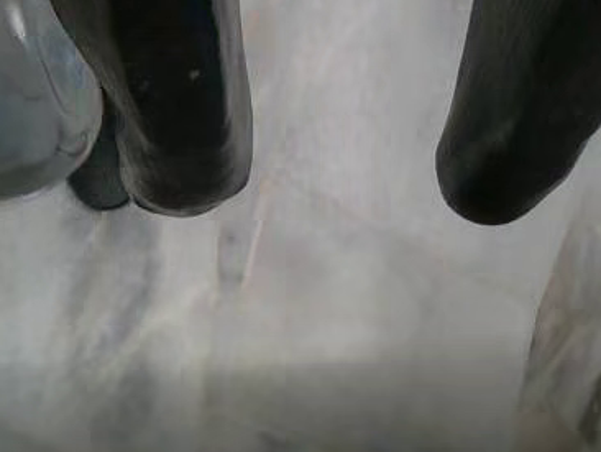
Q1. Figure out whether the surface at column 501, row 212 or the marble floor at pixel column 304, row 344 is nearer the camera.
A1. The surface at column 501, row 212 is closest.

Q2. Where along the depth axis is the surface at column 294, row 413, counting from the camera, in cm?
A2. 64.2 centimeters, roughly.

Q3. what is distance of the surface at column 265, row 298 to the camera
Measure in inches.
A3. Maybe 25.0 inches.

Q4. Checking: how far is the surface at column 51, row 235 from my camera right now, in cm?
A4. It's about 59.4 centimeters away.

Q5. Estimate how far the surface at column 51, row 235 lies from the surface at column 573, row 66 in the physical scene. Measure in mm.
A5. My estimate is 589 millimeters.

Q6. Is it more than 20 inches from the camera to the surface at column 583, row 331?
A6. yep

